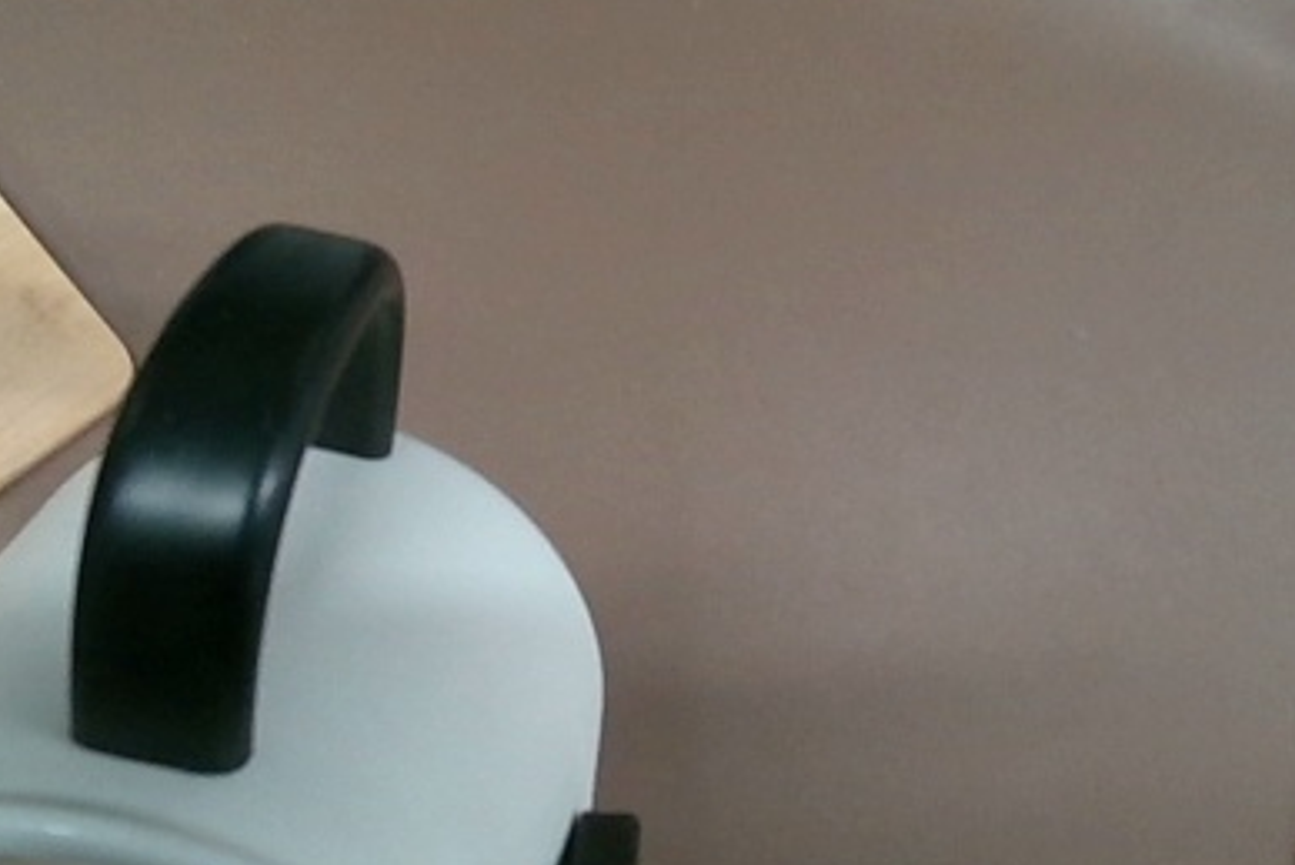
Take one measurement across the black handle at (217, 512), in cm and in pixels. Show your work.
True size ≈ 5.4 cm
Edge pixels: (106, 753), (344, 237)
Size in the image = sqrt((344 - 106)^2 + (753 - 237)^2) = 568 px
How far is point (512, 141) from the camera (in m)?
0.49
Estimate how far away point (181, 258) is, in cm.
45.2
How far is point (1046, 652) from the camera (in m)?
0.53
